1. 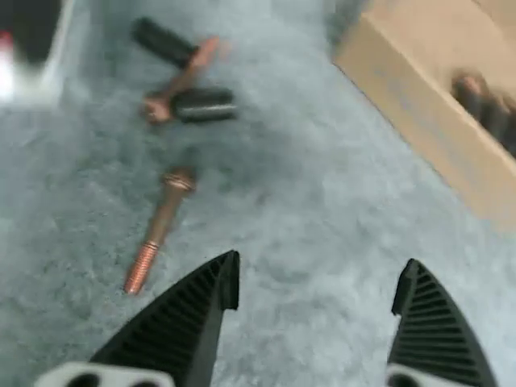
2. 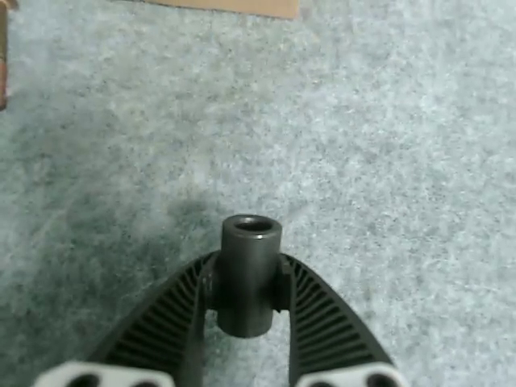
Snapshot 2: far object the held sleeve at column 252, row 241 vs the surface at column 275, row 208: The surface at column 275, row 208
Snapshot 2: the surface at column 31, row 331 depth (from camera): 14.5 cm
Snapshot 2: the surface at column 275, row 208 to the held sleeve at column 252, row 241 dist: 6.2 cm
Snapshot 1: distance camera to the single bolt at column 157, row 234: 20.7 cm
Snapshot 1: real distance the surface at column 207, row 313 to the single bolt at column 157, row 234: 12.0 cm
